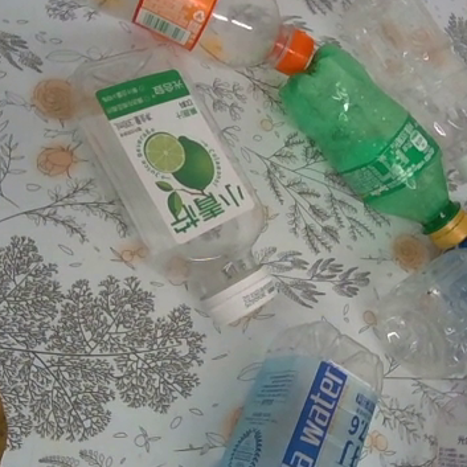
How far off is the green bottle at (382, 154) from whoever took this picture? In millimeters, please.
Somewhere near 332 mm.
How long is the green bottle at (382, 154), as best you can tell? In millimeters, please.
Estimated 157 mm.
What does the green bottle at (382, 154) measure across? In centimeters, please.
Something like 6.0 cm.
